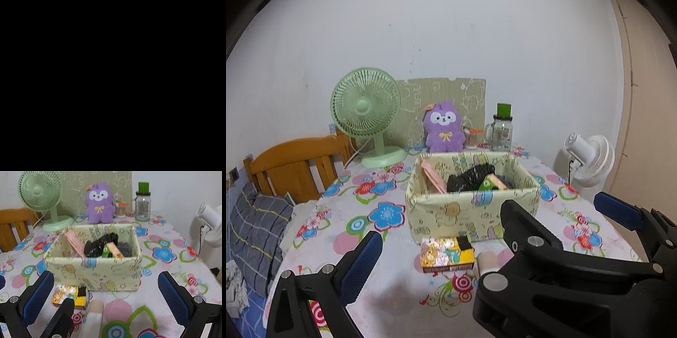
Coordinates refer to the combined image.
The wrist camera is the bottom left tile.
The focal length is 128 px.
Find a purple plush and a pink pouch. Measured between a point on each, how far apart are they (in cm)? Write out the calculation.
Purple plush: pixel (99, 203), depth ≈ 58.3 cm
Pink pouch: pixel (74, 242), depth ≈ 34.0 cm
Offset across the image ≈ 17.6 cm
Depth offset = 58.3 − 34.0 = 24.3 cm
Straight-line distance = √(offset across the image² + depth offset²) = √(17.6² + 24.3²) = 30.0 cm
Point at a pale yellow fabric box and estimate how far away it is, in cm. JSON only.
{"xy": [94, 270], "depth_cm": 23.0}
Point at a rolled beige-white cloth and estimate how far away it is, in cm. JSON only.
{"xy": [92, 322], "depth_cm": 19.2}
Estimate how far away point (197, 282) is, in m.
0.25
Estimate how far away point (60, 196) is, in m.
0.50
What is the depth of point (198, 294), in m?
0.22
